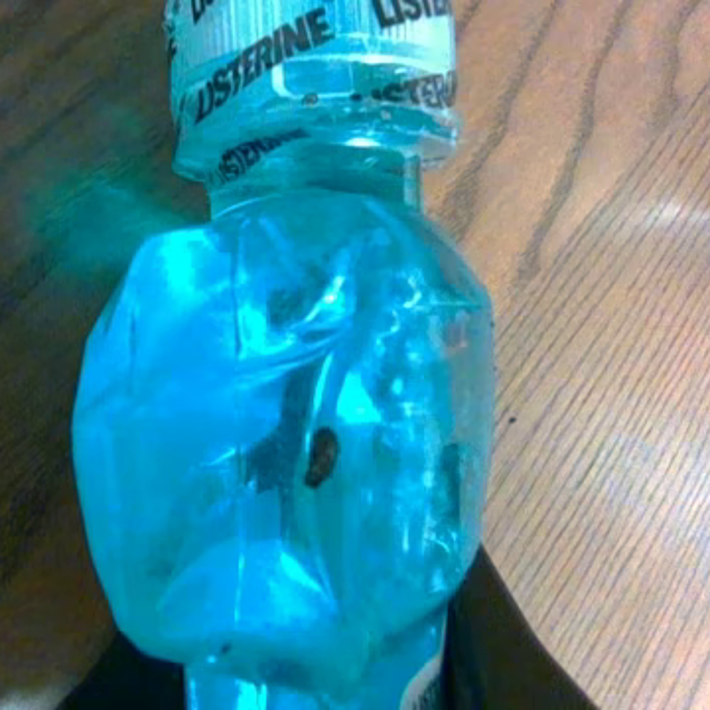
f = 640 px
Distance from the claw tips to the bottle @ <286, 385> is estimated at 4.9 cm.
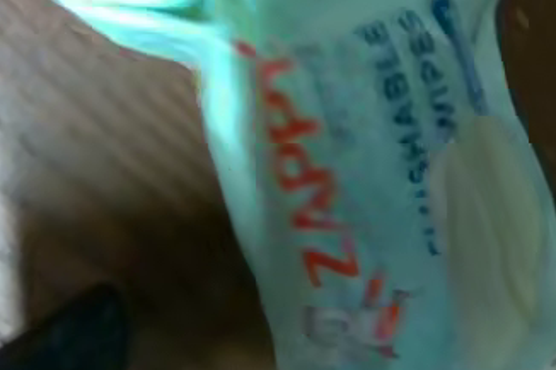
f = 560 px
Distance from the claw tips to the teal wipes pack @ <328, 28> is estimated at 5.2 cm.
